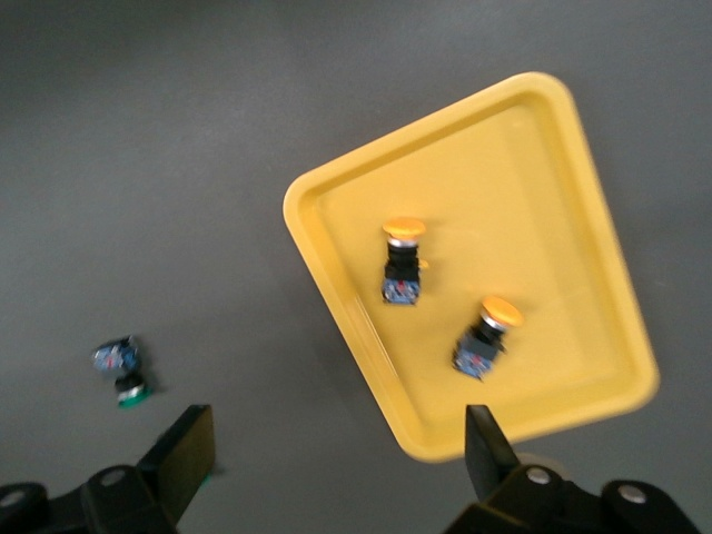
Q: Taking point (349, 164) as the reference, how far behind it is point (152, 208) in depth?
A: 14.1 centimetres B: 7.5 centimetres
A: B
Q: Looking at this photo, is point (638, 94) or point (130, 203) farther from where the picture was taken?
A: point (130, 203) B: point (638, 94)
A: A
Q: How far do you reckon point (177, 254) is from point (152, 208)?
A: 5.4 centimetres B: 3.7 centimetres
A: A
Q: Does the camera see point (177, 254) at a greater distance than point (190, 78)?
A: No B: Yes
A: B
